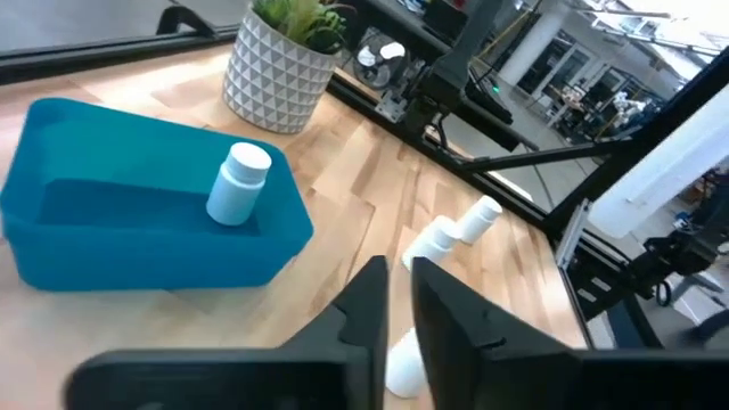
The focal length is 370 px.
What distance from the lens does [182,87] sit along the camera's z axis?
48.7 centimetres

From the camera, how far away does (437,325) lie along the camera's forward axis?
0.080 m

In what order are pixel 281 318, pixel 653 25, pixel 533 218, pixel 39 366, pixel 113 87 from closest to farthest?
pixel 39 366
pixel 281 318
pixel 113 87
pixel 533 218
pixel 653 25

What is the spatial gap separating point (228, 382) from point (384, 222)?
39.1cm

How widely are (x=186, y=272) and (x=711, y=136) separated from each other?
390.8cm

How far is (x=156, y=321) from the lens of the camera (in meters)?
0.219

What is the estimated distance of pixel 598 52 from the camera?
3.899 m

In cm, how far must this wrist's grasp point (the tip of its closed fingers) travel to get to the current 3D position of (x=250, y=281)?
19.5

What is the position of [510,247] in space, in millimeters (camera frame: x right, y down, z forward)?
(224, 61, 575)

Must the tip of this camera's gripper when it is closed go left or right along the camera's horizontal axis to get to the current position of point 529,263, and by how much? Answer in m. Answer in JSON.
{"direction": "right", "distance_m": 0.240}

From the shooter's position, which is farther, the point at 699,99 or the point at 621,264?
the point at 621,264

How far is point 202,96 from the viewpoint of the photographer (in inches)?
19.35

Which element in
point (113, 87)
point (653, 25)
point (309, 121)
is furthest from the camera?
point (653, 25)

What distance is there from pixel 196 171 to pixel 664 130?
2.467 feet

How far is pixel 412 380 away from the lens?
0.267 metres

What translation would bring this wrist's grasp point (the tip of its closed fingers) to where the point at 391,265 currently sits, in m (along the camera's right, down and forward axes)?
(0.013, 0.037, 0.254)

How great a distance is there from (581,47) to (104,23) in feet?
14.077

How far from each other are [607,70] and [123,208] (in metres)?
4.784

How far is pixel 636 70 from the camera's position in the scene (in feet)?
12.494

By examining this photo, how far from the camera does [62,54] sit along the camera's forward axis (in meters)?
0.389

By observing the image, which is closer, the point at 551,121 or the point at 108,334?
the point at 108,334

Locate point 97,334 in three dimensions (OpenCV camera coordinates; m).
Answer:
(-0.148, 0.069, 0.200)

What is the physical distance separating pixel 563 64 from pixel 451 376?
4.807 meters

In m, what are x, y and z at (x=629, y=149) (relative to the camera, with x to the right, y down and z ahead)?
(0.484, -0.109, 0.675)

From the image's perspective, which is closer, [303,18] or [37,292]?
[37,292]

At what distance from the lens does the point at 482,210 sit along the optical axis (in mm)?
500

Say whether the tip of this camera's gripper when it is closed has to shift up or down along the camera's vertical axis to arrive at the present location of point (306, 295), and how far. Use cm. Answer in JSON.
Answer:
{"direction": "down", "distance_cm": 4.8}
